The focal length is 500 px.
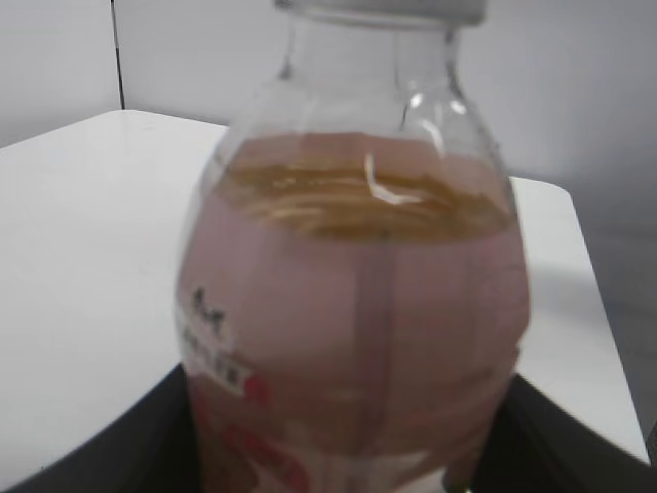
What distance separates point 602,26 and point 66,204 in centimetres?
49.1

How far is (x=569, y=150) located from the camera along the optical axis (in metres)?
0.522

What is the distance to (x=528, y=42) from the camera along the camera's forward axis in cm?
49.4

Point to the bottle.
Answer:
[359,309]

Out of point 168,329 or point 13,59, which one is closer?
point 168,329

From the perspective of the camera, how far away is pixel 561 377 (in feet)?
0.905

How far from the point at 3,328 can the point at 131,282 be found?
2.81 inches

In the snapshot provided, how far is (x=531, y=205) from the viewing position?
481 mm

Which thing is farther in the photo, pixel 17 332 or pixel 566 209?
pixel 566 209

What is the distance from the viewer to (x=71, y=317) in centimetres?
28.3

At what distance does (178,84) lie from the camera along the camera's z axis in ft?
2.079

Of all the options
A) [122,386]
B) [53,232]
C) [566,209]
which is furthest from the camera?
[566,209]

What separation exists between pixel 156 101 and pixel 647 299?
2.046ft

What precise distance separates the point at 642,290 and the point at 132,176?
0.534m

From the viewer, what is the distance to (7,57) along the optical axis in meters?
0.536

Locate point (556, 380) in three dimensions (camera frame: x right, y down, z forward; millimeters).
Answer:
(123, 81, 274)

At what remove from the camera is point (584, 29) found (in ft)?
1.547

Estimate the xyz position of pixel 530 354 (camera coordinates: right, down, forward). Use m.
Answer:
(0.115, 0.071, 0.290)
